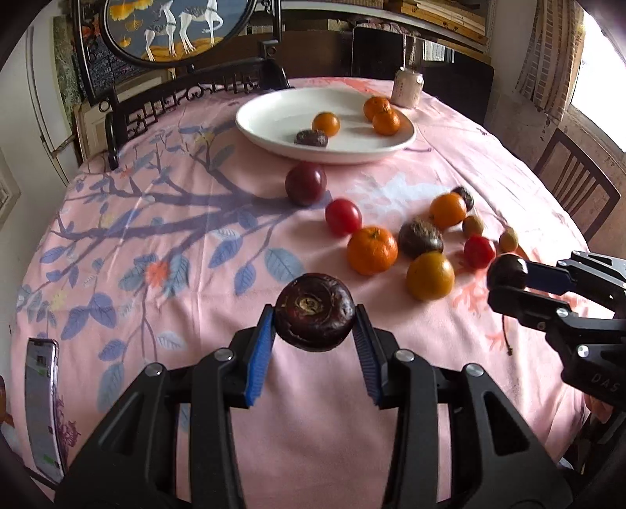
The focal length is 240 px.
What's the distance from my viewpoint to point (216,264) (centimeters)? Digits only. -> 18.3
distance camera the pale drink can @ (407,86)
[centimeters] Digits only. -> 40.4
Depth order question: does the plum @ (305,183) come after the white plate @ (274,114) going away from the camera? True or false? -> False
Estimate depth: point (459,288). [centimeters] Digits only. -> 17.7
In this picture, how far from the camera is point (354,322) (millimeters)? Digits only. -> 114
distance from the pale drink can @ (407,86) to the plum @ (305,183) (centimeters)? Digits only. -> 40.9
